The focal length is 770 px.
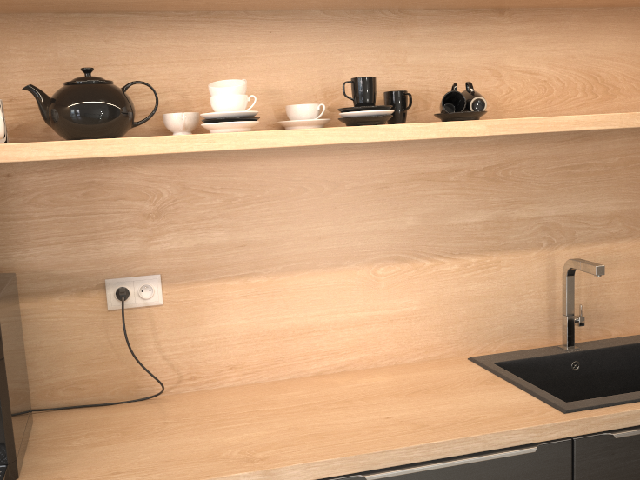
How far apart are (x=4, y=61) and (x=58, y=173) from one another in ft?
0.99

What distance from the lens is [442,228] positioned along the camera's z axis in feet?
7.54

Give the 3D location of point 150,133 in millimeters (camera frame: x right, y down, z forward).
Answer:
(-446, -281, 2040)

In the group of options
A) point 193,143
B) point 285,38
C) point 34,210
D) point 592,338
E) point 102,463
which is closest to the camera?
point 102,463

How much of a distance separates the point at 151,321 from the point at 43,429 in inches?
15.3

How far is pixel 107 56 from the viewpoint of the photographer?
6.53ft

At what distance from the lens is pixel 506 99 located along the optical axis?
2309mm

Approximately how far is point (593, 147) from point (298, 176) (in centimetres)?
94

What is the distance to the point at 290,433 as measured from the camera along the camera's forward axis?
180cm

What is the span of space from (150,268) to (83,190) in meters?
0.27

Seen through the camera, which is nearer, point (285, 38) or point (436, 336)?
point (285, 38)

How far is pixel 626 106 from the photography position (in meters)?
2.42

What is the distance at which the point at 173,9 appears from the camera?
1.99 meters

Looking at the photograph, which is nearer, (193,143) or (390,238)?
(193,143)

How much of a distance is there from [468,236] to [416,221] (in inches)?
6.8

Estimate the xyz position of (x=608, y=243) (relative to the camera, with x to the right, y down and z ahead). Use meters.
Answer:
(0.91, 0.01, 2.46)

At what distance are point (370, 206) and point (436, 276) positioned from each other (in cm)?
30

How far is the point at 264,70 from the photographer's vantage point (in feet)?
6.91

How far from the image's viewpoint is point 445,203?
90.2 inches

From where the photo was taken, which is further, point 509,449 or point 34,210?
point 34,210

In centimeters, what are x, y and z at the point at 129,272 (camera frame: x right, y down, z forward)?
(-51, 9, 206)

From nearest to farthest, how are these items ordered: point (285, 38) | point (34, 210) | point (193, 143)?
point (193, 143) < point (34, 210) < point (285, 38)

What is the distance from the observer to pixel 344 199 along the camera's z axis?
7.23 ft
